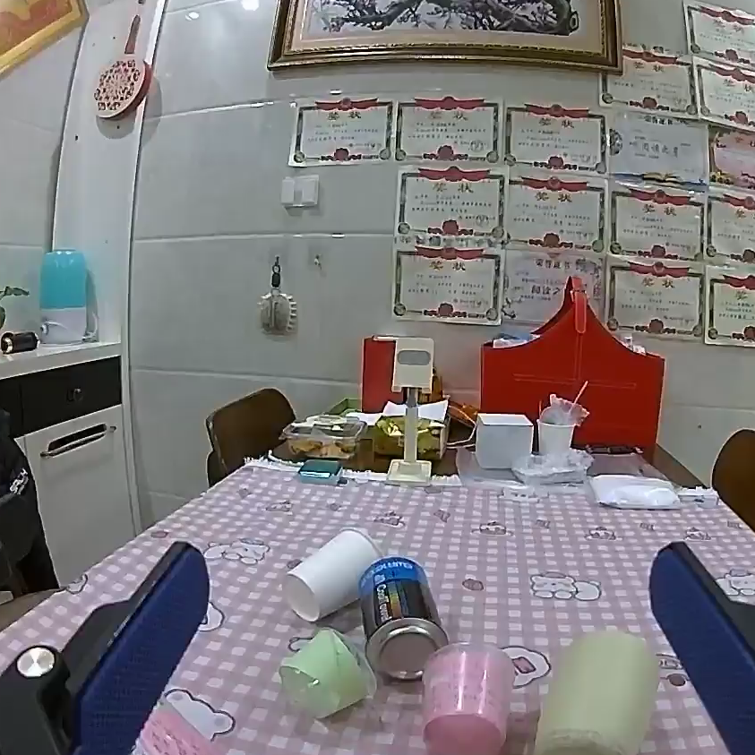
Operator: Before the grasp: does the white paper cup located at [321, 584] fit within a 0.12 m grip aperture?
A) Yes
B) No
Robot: A
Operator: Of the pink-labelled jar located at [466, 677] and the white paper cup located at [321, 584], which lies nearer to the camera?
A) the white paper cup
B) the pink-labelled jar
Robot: B
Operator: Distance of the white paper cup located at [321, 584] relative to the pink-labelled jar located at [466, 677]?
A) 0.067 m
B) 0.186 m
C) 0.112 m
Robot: B
